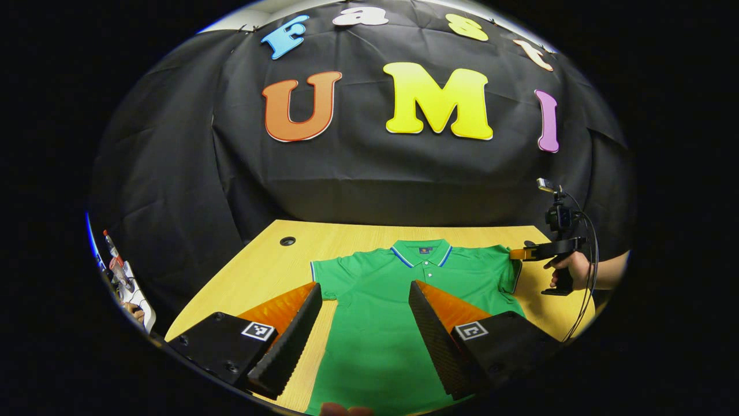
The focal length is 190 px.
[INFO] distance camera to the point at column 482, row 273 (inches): 14.6
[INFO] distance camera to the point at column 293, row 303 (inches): 4.1
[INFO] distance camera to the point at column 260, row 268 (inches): 16.4
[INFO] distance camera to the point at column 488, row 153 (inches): 18.5
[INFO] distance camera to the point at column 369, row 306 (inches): 12.7
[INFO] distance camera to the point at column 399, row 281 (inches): 15.3
